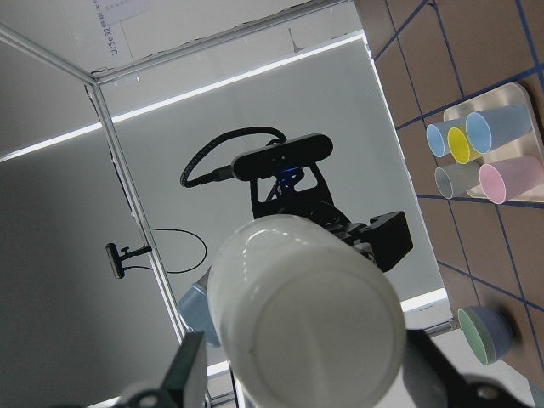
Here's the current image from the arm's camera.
The picture puts the surface at column 303, row 111 at a depth of 2.5 meters.
The distance from the camera to the surface at column 181, row 99 is 2.5 meters.
From the lens, the surface at column 321, row 68 is about 2.4 meters away.
When the surface at column 116, row 354 and the surface at column 378, row 240 are compared by distance to the camera, the closer is the surface at column 378, row 240.
From the viewpoint, the surface at column 429, row 172 is farther than the surface at column 503, row 249 by approximately 0.3 meters.
